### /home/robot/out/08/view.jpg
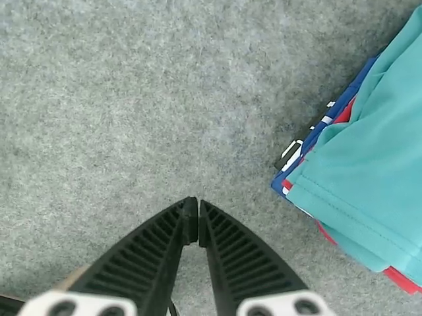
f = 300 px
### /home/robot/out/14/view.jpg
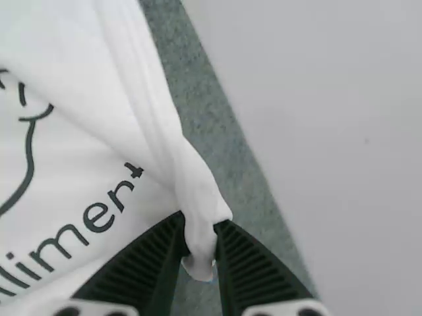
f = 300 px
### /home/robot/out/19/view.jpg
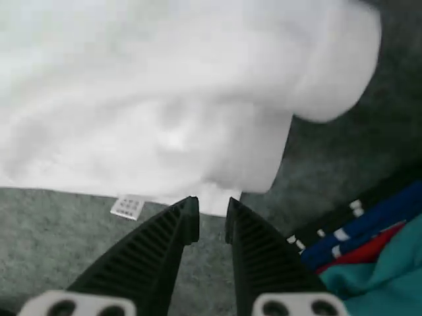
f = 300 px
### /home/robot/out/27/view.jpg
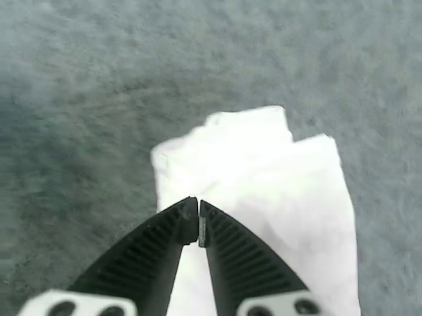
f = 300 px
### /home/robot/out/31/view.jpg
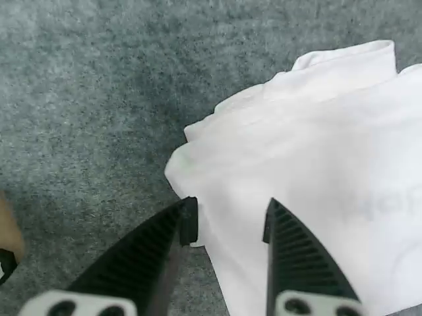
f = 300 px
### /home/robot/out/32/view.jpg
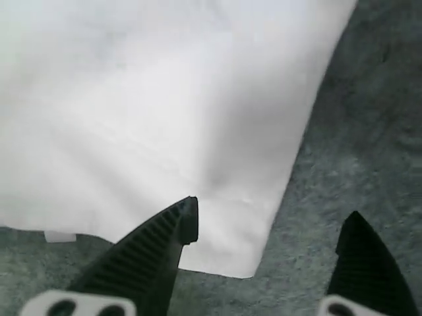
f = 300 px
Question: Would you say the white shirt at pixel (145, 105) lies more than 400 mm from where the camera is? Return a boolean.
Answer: false

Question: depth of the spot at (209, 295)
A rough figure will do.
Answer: 196 mm

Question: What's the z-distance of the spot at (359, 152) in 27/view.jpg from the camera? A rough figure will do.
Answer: 235 mm

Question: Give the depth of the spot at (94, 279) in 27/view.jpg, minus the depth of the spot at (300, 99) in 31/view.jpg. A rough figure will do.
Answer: -72 mm

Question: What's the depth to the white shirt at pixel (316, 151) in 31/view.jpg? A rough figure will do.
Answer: 156 mm

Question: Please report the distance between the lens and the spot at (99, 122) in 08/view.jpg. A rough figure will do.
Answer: 226 mm

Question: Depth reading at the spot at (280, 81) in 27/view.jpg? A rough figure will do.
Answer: 219 mm

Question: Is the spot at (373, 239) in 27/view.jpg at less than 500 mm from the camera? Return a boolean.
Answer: true

